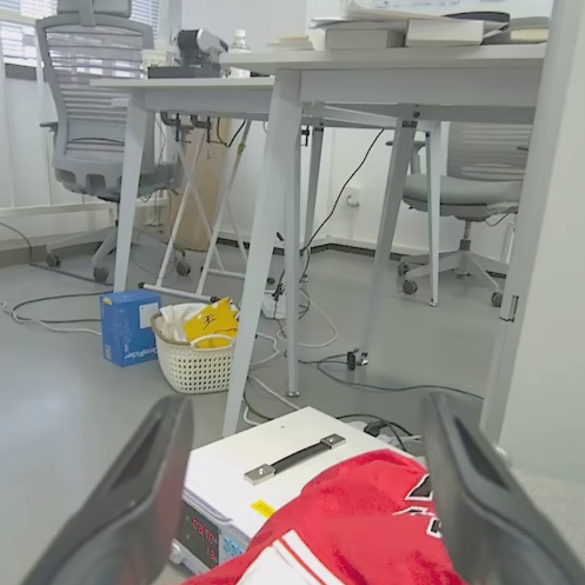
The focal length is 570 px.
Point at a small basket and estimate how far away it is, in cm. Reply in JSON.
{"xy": [195, 367], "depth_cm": 148.8}
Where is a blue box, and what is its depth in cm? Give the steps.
Position in the image: (127, 308)
Edge pixels: (130, 291), (130, 365)
Size in pixels = 365 - 291 = 74 px
Physical size ~ 21.6 cm
Distance = focal length * physical size / size in pixels = 570 * 21.6 / 74 = 166.4 cm
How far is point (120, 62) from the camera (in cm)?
223.9
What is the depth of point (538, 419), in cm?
74.5
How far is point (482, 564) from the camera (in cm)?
7.8
